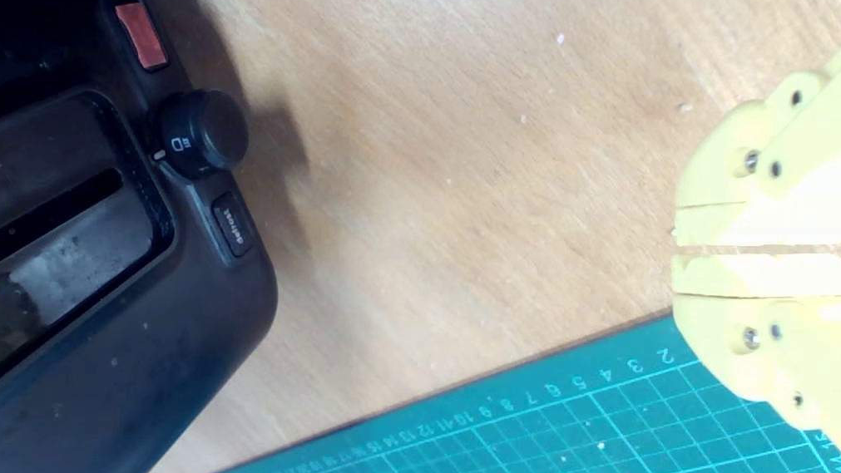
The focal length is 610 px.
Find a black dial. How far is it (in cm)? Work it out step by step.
Pixel: (201, 115)
Edge pixels: (160, 128), (248, 140)
Apparent size = √((248 − 160)² + (140 − 128)²) = 89 px
Physical size ≈ 3.8 cm
Distance from the camera = focal length × physical size ÷ apparent size = 610 × 3.8 ÷ 89 = 26.0 cm
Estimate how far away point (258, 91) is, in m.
0.322
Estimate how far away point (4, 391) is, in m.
0.189
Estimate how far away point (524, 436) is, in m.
0.347
